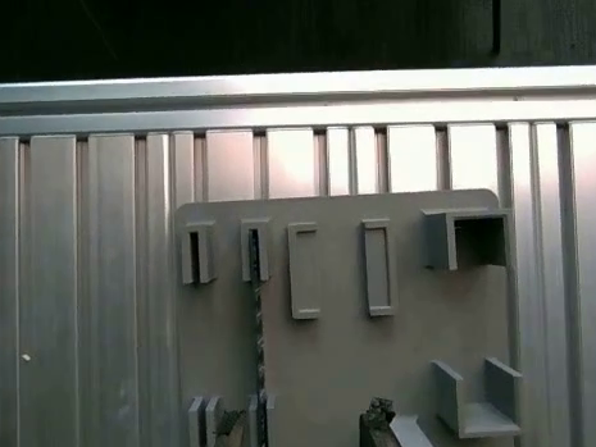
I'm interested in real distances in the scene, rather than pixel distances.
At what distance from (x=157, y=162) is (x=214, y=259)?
0.075 metres

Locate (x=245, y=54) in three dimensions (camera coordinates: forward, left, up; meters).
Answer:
(1.124, 0.118, 0.380)

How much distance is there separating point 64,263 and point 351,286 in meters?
0.188

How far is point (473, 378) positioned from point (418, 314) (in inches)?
2.07

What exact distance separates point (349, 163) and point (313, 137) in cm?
2.9

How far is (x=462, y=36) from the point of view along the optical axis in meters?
1.141

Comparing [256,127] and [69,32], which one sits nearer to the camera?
[256,127]

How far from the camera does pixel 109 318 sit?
327mm

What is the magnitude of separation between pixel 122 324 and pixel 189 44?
0.934 metres

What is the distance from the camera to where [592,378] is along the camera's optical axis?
1.118 feet

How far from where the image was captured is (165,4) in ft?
3.694

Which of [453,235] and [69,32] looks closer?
[453,235]

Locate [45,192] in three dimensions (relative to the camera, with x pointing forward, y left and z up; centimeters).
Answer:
(32.6, 16.8, 2.0)

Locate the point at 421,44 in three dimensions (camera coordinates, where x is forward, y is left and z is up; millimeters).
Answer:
(1137, -273, 400)

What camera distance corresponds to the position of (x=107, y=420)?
327 millimetres

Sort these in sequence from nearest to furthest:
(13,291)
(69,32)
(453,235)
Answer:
(453,235), (13,291), (69,32)

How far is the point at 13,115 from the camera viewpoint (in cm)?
32.8

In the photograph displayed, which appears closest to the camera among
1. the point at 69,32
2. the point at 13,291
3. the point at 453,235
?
the point at 453,235

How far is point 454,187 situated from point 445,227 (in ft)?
0.170

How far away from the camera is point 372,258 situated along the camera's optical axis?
1.051 feet

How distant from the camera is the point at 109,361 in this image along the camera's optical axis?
1.073 ft

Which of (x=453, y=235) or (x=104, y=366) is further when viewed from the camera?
(x=104, y=366)

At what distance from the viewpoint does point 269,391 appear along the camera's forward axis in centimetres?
32.5
